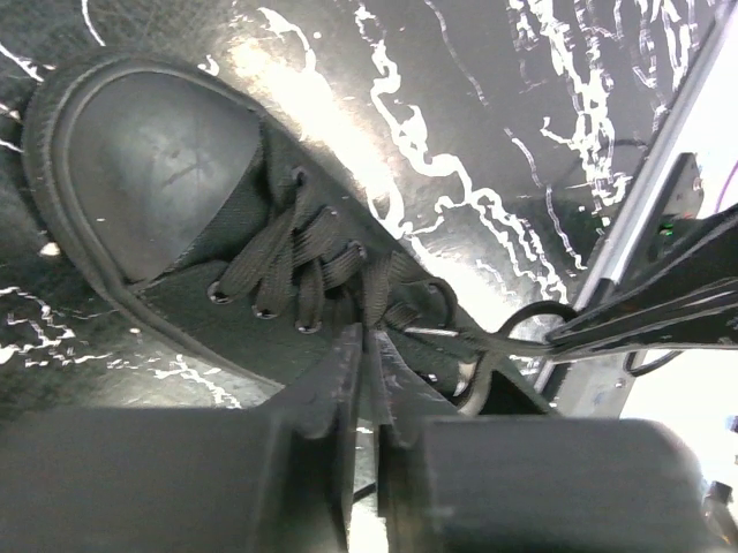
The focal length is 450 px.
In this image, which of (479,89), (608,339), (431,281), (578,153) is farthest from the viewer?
(578,153)

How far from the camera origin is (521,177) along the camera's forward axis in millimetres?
296

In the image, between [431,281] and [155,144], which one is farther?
[431,281]

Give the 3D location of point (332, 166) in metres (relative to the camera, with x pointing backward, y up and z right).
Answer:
(-0.210, 0.053, -0.018)

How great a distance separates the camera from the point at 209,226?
5.46 inches

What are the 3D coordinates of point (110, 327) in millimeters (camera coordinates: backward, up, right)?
(-164, -17, -96)

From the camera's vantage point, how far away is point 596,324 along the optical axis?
146mm

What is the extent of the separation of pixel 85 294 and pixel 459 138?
0.200 m

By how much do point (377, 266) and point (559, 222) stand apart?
225mm

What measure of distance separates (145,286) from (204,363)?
6.0 centimetres

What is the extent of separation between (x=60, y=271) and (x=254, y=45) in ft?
0.371

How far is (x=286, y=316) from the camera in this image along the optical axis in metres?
0.160

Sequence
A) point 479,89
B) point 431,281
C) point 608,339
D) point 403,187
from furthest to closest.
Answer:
point 479,89 → point 403,187 → point 431,281 → point 608,339

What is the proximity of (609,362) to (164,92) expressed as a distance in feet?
1.335

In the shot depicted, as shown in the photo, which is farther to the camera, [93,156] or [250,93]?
[250,93]

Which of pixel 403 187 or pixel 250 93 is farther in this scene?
pixel 403 187

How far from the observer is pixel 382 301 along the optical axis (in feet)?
0.505

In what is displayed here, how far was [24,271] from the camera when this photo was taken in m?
0.147

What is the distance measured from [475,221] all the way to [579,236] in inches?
4.86

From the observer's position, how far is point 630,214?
1.310ft

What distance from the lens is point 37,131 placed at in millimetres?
119

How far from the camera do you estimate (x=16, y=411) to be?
151 millimetres

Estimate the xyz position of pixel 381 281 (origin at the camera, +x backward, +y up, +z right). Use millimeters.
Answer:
(-152, 0, 3)
